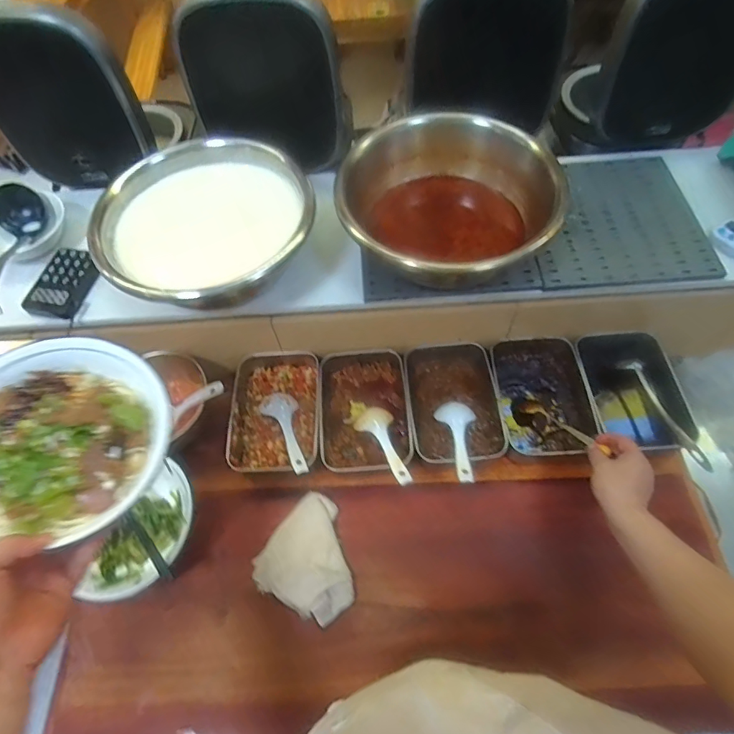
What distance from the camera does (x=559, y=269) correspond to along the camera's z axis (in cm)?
74.1

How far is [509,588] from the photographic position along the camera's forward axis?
70.0 centimetres

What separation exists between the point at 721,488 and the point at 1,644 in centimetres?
99.2

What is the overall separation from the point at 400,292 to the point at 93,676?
724mm

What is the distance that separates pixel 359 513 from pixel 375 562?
0.079 metres

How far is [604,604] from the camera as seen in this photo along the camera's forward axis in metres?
0.670

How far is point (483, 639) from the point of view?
2.220 feet

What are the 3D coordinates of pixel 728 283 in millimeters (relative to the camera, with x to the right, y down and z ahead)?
(585, -135, 754)

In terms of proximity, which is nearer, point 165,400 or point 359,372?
point 165,400

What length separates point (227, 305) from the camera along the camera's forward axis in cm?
76.4

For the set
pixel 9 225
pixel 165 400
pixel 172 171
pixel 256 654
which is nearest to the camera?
pixel 165 400

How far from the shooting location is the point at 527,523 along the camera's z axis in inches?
28.62

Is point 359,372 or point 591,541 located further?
point 359,372

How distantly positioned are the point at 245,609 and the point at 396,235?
2.062ft

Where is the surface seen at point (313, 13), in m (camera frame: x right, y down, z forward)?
(-0.081, -0.529, 0.695)

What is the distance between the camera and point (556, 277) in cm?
73.4

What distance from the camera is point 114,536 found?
0.744m

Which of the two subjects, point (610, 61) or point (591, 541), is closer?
point (591, 541)

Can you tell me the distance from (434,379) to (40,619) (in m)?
0.650

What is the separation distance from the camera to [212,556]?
74.0 centimetres

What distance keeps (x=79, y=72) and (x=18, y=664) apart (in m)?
0.824

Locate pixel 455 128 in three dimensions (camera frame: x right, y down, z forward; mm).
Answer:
(139, -373, 729)

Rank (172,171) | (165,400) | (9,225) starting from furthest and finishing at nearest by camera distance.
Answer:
(9,225), (172,171), (165,400)
